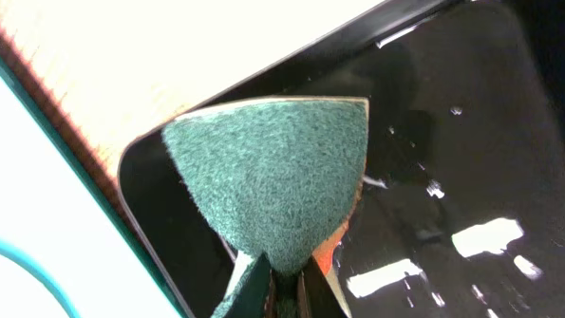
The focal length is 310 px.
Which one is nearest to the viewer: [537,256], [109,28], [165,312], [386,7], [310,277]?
[310,277]

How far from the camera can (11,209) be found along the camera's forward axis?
224 millimetres

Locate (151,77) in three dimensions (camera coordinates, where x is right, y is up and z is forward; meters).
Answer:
(-0.072, 0.045, 0.170)

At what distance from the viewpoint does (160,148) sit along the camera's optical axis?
5.93 inches

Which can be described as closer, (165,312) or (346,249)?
(346,249)

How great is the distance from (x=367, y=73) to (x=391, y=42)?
0.63 inches

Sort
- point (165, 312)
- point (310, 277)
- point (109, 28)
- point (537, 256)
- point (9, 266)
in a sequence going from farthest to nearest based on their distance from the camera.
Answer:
point (9, 266) → point (165, 312) → point (109, 28) → point (537, 256) → point (310, 277)

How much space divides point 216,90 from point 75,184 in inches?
4.67

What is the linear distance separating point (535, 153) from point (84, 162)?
248 millimetres

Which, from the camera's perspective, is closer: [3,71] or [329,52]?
[329,52]

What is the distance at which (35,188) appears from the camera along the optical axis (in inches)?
8.31

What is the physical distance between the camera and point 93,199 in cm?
18.7

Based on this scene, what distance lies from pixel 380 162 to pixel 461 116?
0.040 m

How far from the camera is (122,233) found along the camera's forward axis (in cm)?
19.1

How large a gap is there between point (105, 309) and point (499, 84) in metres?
0.287

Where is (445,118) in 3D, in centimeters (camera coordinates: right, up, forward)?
(7.2, 1.8, 13.4)

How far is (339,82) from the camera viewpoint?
14.2 cm

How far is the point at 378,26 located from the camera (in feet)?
0.410

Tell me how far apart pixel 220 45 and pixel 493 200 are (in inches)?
5.85

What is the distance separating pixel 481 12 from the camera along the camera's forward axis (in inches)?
4.72

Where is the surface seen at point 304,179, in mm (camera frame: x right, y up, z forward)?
(6, -6, 86)

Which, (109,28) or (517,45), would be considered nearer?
(517,45)

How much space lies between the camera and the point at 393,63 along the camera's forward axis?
134 mm
